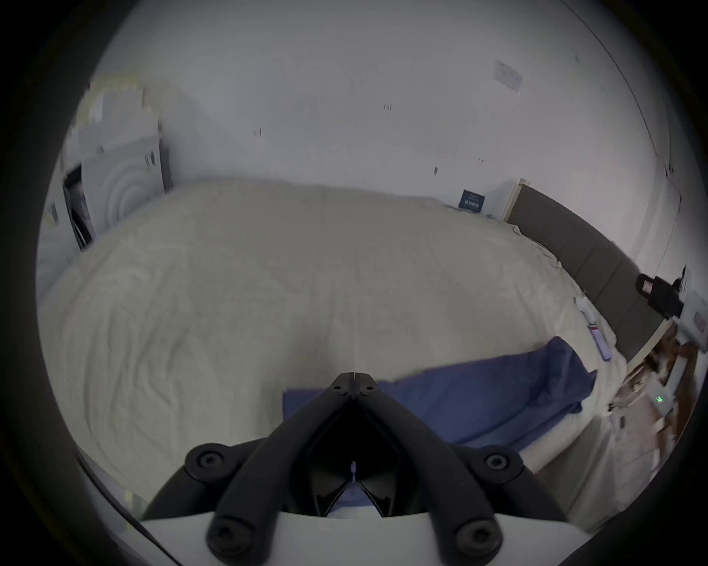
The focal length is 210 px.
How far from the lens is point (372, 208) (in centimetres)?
76.1

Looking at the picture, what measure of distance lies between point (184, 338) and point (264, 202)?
0.57 meters

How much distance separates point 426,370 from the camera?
11.15 inches

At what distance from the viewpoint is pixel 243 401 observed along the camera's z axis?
20.4 centimetres

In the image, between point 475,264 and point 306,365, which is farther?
point 475,264

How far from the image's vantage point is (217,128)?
76.0cm

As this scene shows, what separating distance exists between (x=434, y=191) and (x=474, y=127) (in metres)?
0.48

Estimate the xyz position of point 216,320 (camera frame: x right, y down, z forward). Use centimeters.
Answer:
(-21.7, 5.8, 28.0)

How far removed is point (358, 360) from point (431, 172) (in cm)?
112.9

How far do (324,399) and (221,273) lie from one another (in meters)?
0.38

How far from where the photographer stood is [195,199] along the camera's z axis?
0.63 meters

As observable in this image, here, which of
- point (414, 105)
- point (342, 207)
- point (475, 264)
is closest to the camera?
point (475, 264)

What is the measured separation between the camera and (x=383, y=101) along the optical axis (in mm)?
771

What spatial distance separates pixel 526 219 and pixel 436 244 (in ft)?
2.88

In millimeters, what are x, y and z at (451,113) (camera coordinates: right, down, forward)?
(517, -912, 792)

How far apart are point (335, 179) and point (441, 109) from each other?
711mm

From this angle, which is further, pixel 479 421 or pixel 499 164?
pixel 499 164

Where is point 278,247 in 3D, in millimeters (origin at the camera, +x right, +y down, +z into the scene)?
(-173, -84, 453)

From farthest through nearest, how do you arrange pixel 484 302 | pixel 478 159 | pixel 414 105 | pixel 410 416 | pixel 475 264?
1. pixel 478 159
2. pixel 414 105
3. pixel 475 264
4. pixel 484 302
5. pixel 410 416

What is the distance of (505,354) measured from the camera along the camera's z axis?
32.7 centimetres

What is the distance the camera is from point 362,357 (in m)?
0.29

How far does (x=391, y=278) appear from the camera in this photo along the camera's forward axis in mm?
433
